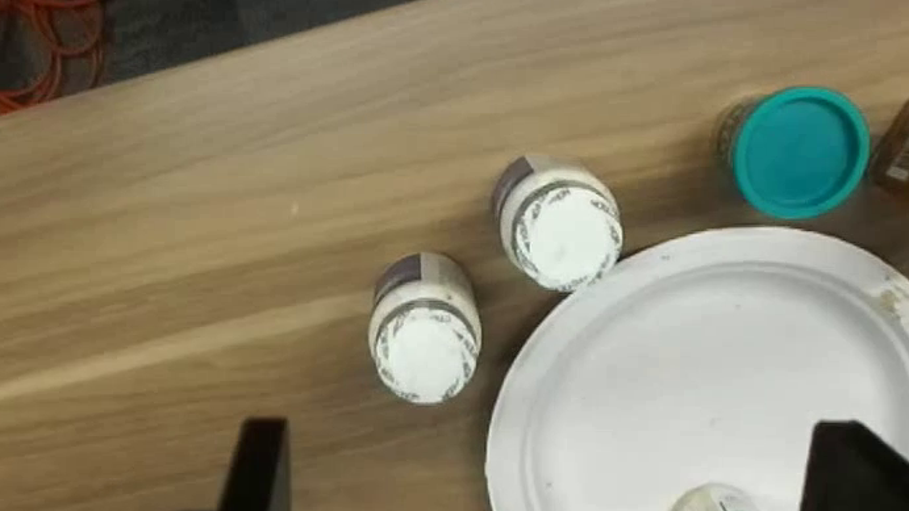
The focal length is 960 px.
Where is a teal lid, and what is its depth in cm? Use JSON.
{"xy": [800, 146], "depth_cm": 37.5}
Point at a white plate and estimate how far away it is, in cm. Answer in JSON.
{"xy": [753, 333], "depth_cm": 44.8}
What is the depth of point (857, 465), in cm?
14.3
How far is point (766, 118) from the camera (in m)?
0.372
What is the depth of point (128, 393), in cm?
47.6
